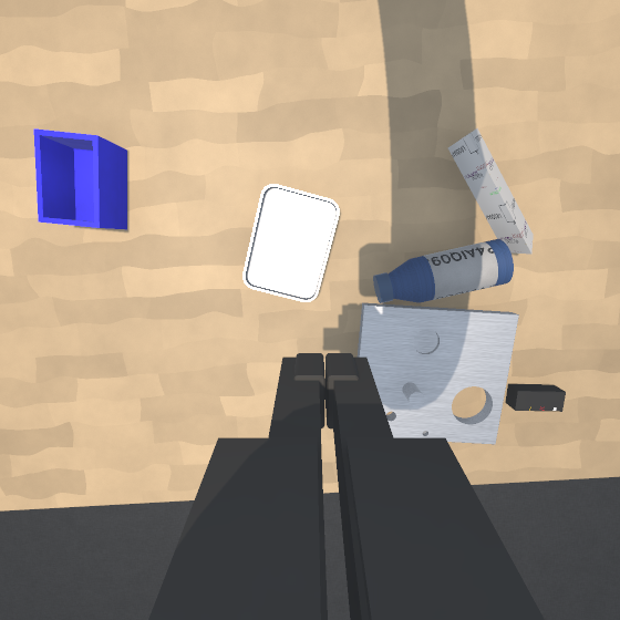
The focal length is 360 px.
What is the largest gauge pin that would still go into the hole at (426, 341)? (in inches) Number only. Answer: 1.1
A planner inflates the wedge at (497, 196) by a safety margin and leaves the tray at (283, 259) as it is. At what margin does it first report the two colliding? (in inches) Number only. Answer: 5.0
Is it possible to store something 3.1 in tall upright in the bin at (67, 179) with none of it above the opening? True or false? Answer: False.
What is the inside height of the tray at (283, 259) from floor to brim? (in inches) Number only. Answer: 0.5
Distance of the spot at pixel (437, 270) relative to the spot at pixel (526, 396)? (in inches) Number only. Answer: 7.3
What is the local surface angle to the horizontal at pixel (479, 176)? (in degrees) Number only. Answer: 90
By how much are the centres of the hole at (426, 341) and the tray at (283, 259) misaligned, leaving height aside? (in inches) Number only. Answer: 7.2
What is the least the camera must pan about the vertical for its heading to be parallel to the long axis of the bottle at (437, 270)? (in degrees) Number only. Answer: 79
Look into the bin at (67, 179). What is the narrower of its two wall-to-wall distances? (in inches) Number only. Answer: 1.8
